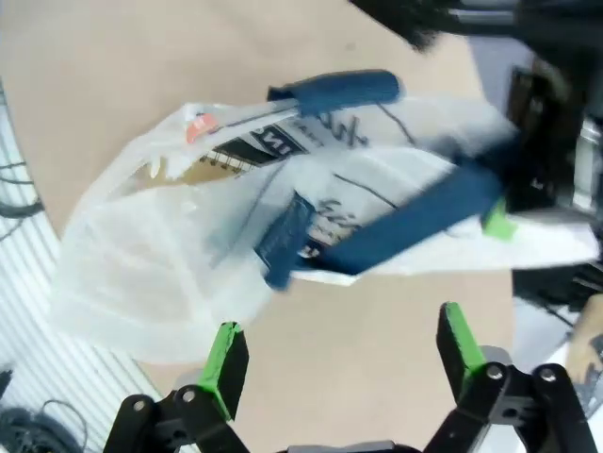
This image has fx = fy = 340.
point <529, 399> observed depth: 7.7 centimeters
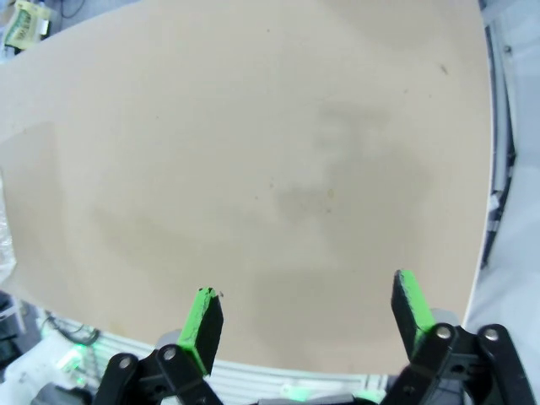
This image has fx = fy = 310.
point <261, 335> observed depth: 44.3 centimeters
